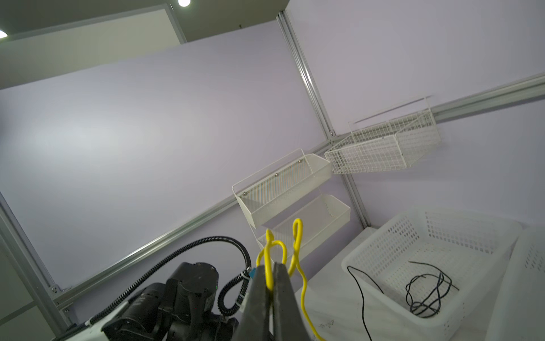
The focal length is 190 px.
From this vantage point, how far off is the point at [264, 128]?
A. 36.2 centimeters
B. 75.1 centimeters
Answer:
B
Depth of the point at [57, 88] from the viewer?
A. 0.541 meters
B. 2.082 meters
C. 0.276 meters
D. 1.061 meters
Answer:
A
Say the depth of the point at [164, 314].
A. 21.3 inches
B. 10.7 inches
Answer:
B
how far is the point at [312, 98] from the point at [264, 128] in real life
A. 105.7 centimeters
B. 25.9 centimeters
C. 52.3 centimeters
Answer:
B
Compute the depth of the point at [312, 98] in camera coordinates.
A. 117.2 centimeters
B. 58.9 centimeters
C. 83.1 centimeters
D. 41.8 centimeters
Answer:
C
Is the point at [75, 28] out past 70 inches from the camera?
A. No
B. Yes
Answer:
A
